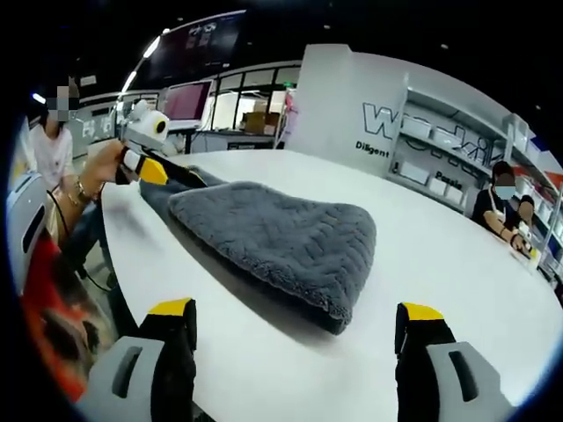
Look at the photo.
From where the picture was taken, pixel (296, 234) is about 20.0 cm away.
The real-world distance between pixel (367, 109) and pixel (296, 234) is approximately 279.8 cm.
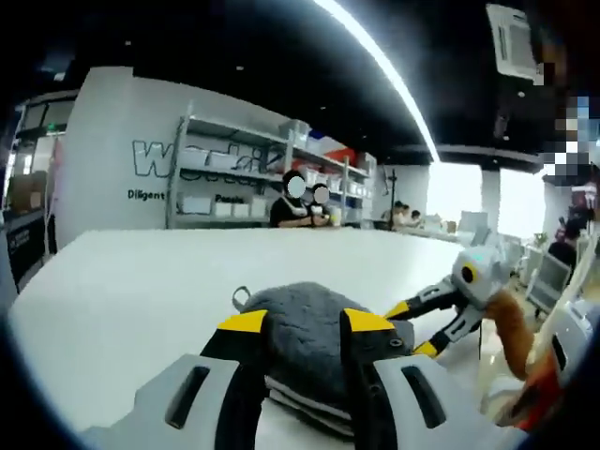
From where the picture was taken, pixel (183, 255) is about 53.0 cm away.
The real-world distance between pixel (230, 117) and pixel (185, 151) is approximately 98.6 cm.
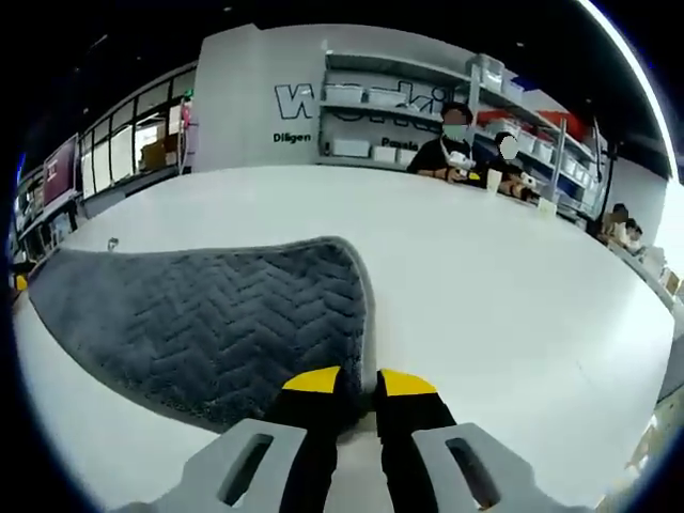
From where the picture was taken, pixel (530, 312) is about 18.3 cm away.
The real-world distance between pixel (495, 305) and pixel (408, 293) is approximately 9.7 cm.
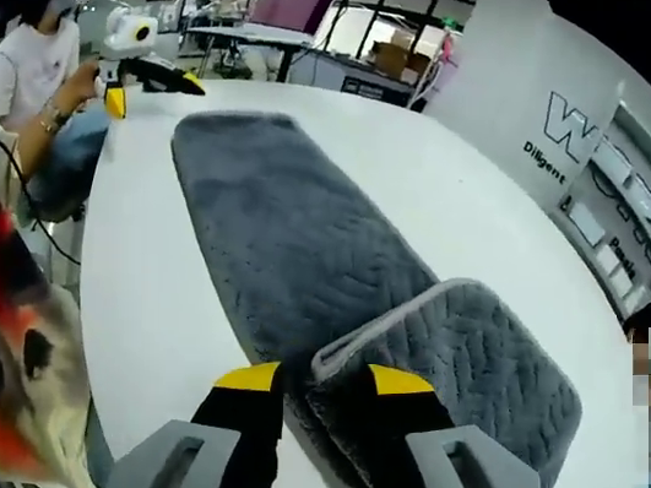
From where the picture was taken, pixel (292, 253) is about 18.6 cm away.
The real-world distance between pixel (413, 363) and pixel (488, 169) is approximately 80.7 cm.
